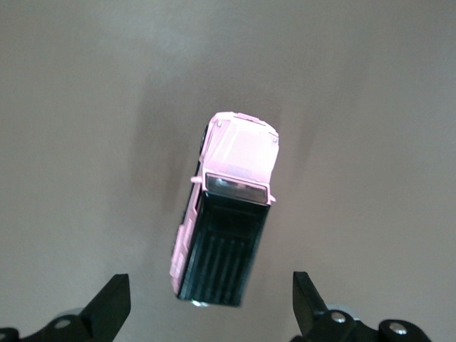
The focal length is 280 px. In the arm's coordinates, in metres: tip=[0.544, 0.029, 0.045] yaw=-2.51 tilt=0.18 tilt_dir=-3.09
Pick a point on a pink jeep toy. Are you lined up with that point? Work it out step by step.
Pink jeep toy: pixel (228, 226)
Going straight down, the gripper lands at: (211, 272)
Offset right in the image ≈ 0.011 m
Offset up in the image ≈ 0.029 m
Image right, in the arm's axes = (cos(yaw), sin(yaw)) = (cos(-2.51), sin(-2.51)) = (-0.807, -0.590)
Image up, in the arm's axes = (-sin(yaw), cos(yaw)) = (0.590, -0.807)
Move = offset right × image right + offset up × image up = 0.011 × (-0.807, -0.590) + 0.029 × (0.590, -0.807) = (0.008, -0.030) m
New position = tip + move = (0.544, 0.029) + (0.008, -0.030) = (0.552, -0.001) m
Length of the move = √(0.008² + (-0.030)²) = 0.031 m
Lined up (within 0.02 m)? 0.031 ≥ 0.02, so no
